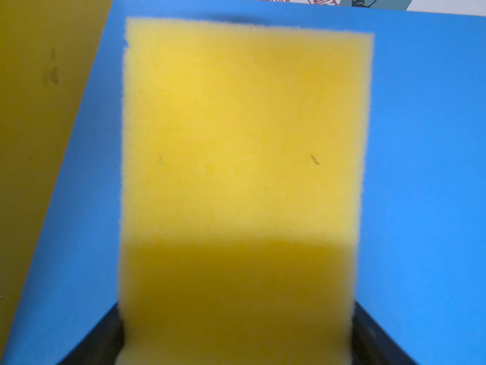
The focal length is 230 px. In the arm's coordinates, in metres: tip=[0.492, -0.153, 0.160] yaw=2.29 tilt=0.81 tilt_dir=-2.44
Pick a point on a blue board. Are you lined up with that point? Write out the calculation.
Blue board: pixel (440, 167)
Where the gripper would land if lowered vertically: (232, 285)
Gap right in the picture ≈ 0.104 m
Gap up in the picture ≈ 0.049 m
Picture right, in the arm's axes = (cos(yaw), sin(yaw)) = (cos(2.29), sin(2.29)) = (-0.659, 0.752)
Picture up, in the arm's axes = (-sin(yaw), cos(yaw)) = (-0.752, -0.659)
Move = gap right · picture right + gap up · picture up = 0.104 · (-0.659, 0.752) + 0.049 · (-0.752, -0.659) = (-0.105, 0.046) m
New position = tip + move = (0.492, -0.153) + (-0.105, 0.046) = (0.387, -0.107) m
Length of the move = √((-0.105)² + 0.046²) = 0.115 m
Lined up (within 0.02 m)? 0.115 ≥ 0.02, so no
